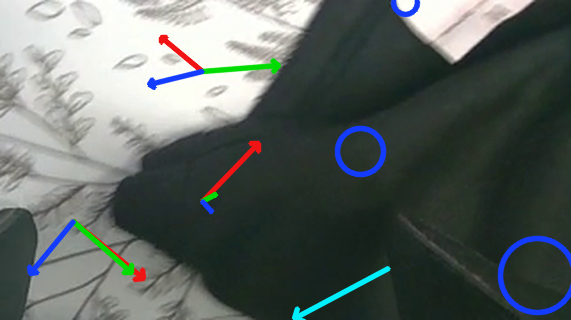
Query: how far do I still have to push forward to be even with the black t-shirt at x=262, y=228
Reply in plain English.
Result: 0.007 m from the fingertips.
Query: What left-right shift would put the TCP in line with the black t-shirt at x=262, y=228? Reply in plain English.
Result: That's 0.013 m to the right.
